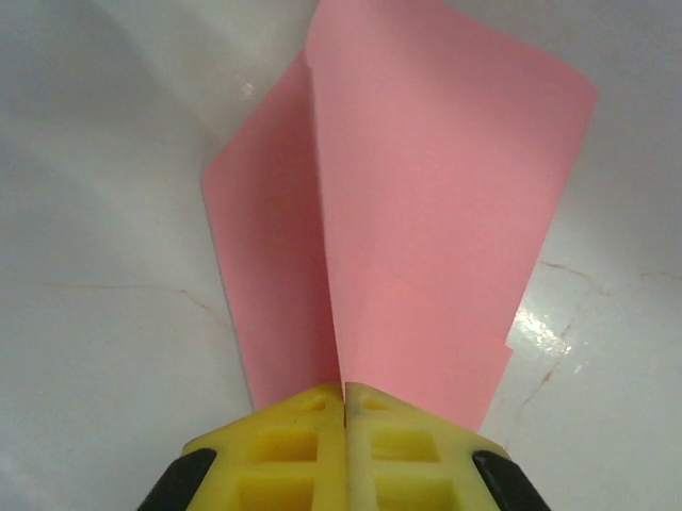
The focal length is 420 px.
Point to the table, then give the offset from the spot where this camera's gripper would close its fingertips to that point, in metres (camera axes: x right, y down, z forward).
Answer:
(96, 213), offset (-0.067, -0.045, 0.018)

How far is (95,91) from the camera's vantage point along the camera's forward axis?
12.3 cm

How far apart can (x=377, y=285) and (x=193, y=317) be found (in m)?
0.05

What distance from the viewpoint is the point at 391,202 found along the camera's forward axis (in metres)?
0.12

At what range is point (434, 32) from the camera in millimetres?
148

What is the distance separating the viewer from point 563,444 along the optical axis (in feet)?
0.37

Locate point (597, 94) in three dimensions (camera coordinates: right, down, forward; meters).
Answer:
(0.098, -0.061, 0.157)

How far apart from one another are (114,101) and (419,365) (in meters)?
0.12

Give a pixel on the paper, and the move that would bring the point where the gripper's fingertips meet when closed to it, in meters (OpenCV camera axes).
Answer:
(426, 213), offset (0.025, -0.046, 0.031)

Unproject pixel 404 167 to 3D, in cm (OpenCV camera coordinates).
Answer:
(2.0, -2.7, 12.8)

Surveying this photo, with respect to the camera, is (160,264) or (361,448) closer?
(361,448)

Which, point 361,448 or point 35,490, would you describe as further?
point 35,490

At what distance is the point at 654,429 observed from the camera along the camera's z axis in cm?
11.9

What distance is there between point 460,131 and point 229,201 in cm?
7.7

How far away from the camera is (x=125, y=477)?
0.09m

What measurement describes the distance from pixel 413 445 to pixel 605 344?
0.09 metres

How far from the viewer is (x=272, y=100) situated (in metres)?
0.13

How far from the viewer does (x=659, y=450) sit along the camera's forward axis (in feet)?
0.38

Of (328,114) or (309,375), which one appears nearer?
(309,375)
